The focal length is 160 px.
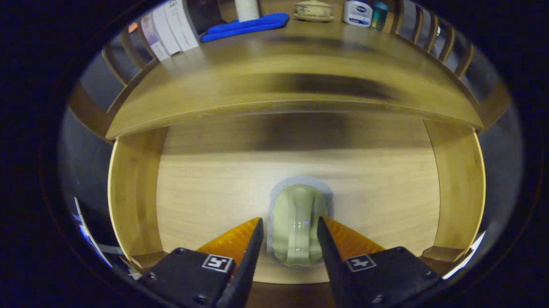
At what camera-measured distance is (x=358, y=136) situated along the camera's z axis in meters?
0.20

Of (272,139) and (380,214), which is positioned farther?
(272,139)

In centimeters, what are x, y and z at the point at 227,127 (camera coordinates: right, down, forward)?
(-7.6, -4.7, 23.7)

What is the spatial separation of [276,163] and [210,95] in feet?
0.42

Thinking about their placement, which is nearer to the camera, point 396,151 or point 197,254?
point 197,254

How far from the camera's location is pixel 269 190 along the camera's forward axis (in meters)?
0.19

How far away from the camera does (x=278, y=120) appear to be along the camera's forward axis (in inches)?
8.96

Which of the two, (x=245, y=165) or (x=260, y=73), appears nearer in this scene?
(x=260, y=73)

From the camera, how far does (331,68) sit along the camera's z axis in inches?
3.90

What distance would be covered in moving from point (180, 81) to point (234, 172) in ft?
0.49

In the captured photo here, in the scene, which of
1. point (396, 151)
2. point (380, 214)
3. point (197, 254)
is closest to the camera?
point (197, 254)

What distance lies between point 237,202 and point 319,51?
0.719 ft

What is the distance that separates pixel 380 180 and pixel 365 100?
0.14 meters

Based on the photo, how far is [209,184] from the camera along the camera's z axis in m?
0.20

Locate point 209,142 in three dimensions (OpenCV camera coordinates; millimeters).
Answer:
(-103, -21, 231)

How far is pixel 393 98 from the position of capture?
0.08m

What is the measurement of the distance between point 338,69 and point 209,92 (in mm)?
103

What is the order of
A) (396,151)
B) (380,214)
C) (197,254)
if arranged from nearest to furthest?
(197,254)
(380,214)
(396,151)

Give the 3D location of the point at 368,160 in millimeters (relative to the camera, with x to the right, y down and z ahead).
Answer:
(125, 10, 180)

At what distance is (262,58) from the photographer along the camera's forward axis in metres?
0.12

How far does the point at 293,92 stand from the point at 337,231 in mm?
124

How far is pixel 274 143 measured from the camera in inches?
8.41

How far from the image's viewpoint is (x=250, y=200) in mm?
187
